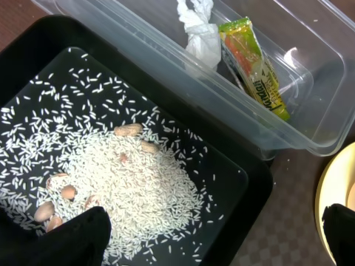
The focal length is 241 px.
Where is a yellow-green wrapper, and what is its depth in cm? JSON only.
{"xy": [254, 67], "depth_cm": 27.8}
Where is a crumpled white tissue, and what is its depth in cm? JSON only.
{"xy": [197, 33], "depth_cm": 25.4}
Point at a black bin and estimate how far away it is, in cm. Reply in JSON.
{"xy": [20, 67], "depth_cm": 22.0}
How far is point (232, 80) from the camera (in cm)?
28.2
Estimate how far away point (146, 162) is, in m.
0.250
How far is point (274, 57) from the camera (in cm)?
30.9
